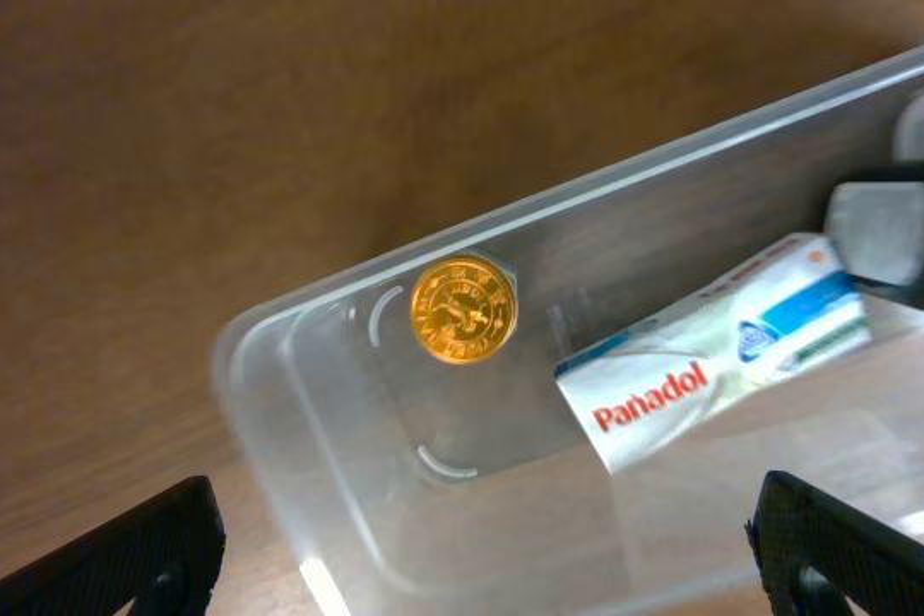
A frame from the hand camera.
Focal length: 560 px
**how far in front of the tool tip is the white toothpaste box seen at (774,319), along the approach
Roughly is fine. Don't use digits.**
Thirteen centimetres

**How far does the arm still need to advance before the fingertips are even with the container seen at (454,512)? Roughly is fine. Don't use digits.**
Fourteen centimetres

**Distance, please: fingertips to the small gold-lidded jar seen at (462,293). Roughly is fine. Don't use digits.**
Twelve centimetres

**sideways offset the container seen at (454,512) vs gripper
Roughly is fine. Don't use digits.**
Two centimetres left

**Say whether the white toothpaste box seen at (774,319) is left of the gripper.**
No

